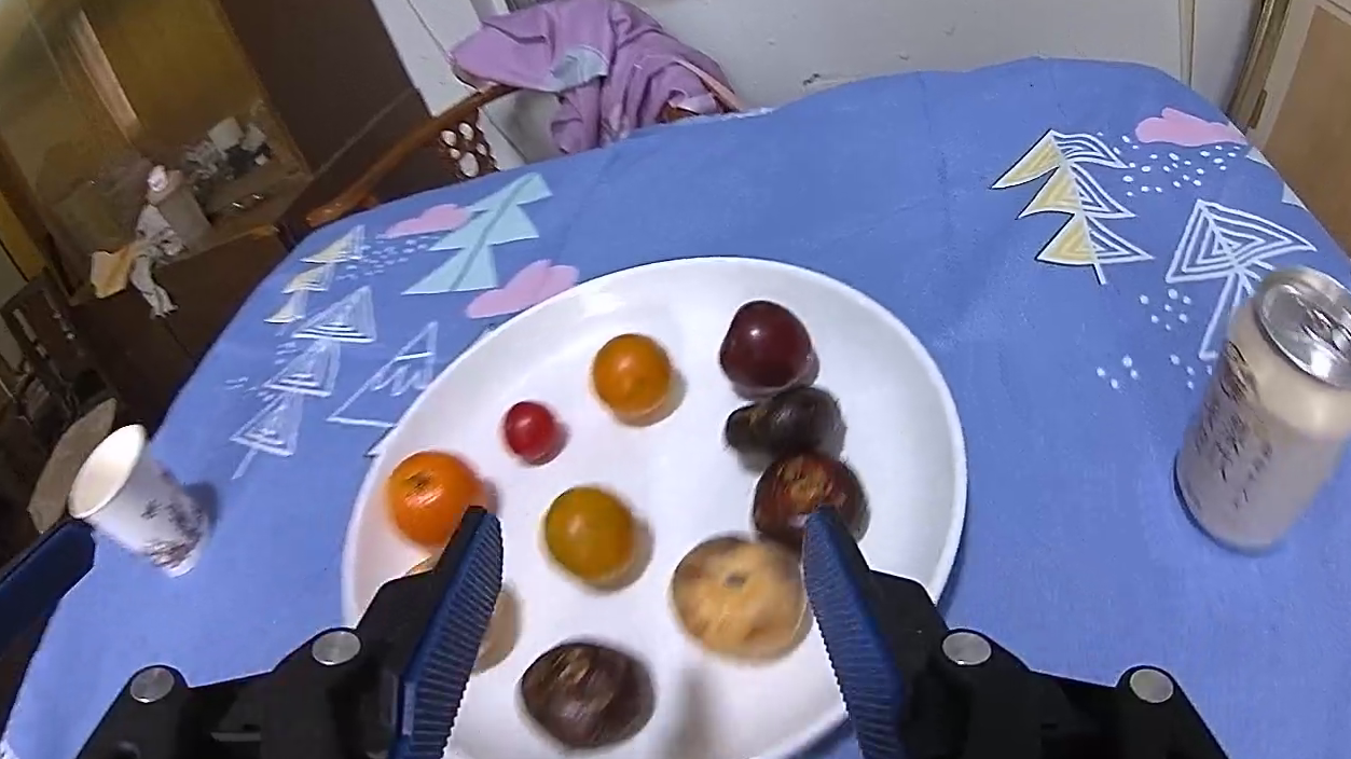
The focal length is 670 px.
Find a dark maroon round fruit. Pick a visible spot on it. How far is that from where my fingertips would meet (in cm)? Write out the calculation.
Where the fingertips would meet: pixel (661, 535), depth ≈ 12.9 cm
Dark maroon round fruit: pixel (768, 348), depth ≈ 27.9 cm
Ahead = object depth - fingertip depth = 27.9 - 12.9 = 15.0 cm
Right of the fingertips ≈ 4.6 cm
Down from the fingertips ≈ -3.8 cm
Distance = √(ahead² + right² + down²) = √(15.0² + 4.6² + (-3.8)²) = 16.1 cm
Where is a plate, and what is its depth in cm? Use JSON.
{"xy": [726, 722], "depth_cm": 19.4}
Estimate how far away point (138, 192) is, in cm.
147.5
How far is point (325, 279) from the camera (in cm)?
55.7
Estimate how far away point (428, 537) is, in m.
0.261
